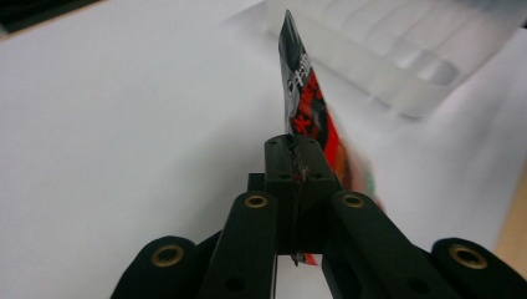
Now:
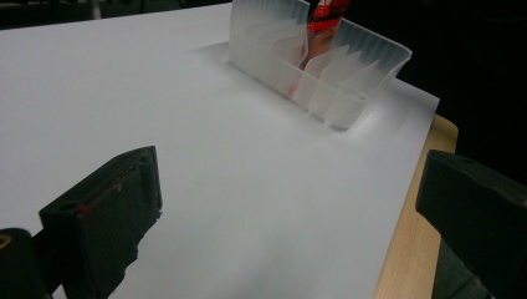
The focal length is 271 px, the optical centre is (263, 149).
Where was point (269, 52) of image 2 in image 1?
[318, 21]
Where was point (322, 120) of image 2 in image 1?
[389, 106]
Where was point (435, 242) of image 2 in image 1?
out of view
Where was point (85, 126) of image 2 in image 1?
[114, 147]
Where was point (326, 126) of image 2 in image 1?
[394, 114]
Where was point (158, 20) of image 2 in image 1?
out of view
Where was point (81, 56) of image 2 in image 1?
[106, 50]
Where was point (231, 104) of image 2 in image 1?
[273, 94]
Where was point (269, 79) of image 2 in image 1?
[319, 53]
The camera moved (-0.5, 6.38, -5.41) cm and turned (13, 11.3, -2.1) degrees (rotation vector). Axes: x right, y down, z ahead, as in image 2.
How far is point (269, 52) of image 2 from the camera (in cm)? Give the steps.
In image 1: (318, 21)
Lens distortion: small
Without the rotation = (318, 21) rotated by (-13, -11.3, 2.1) degrees = (265, 93)
Disparity in y = 93 - 52 = 41 px
Pixels from centre = 93 - 149 = -56 px
Depth = (focal length · move down - pixels from centre · move ahead) / disparity = (271 · 6.38 - (-56) · (-5.41)) / 41 = (1728.98 - 302.96) / 41 = 1426.02 / 41 = 34.8 cm
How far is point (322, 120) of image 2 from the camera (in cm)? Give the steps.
In image 1: (389, 106)
Lens distortion: small
Without the rotation = (389, 106) rotated by (-13, -11.3, 2.1) degrees = (328, 172)
Disparity in y = 172 - 120 = 52 px
Pixels from centre = 172 - 149 = 23 px
Depth = (focal length · move down - pixels from centre · move ahead) / disparity = (271 · 6.38 - 23 · (-5.41)) / 52 = (1728.98 - (-124.43)) / 52 = 1853.41 / 52 = 35.6 cm
